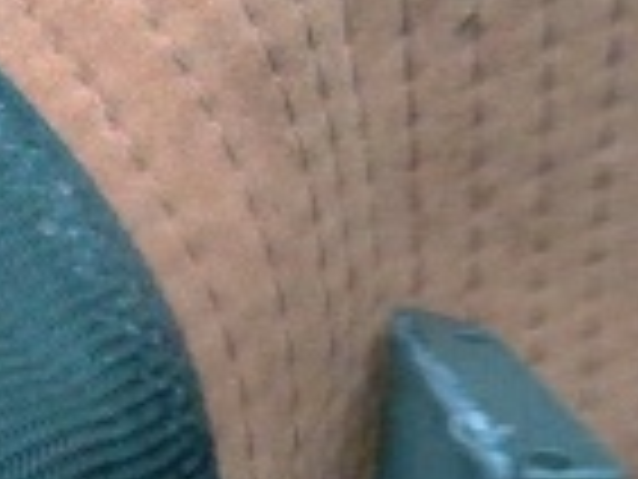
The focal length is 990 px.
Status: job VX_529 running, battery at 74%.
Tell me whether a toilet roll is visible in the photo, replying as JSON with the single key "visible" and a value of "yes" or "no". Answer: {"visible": "no"}
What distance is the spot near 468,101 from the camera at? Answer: Around 10.3cm
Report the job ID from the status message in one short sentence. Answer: The job ID is VX_529.
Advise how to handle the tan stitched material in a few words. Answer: Grip gently, avoid snagging the stitching.
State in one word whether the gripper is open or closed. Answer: Open
